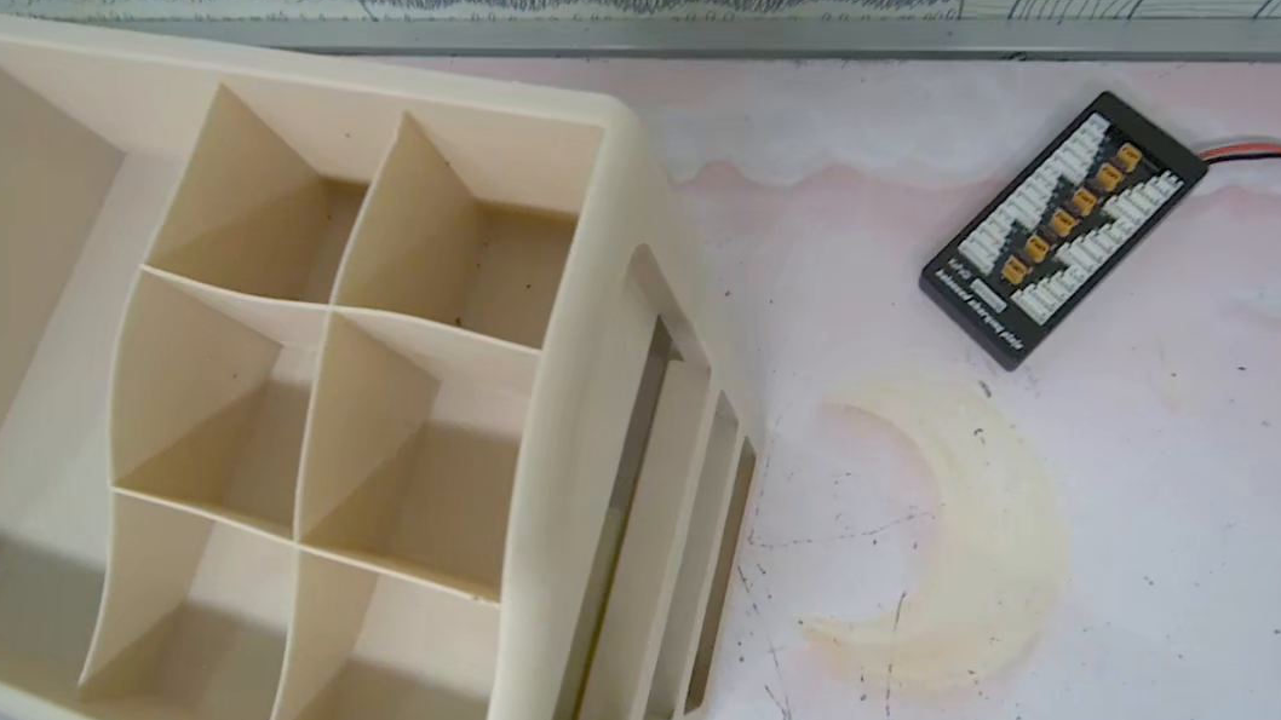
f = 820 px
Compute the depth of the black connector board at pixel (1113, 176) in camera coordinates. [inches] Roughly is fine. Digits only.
17
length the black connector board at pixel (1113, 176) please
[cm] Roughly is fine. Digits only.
15
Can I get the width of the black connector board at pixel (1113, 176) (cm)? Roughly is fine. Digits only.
7
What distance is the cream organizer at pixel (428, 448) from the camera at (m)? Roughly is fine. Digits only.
0.22
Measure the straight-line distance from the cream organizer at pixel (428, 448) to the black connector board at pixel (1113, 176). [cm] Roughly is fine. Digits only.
38
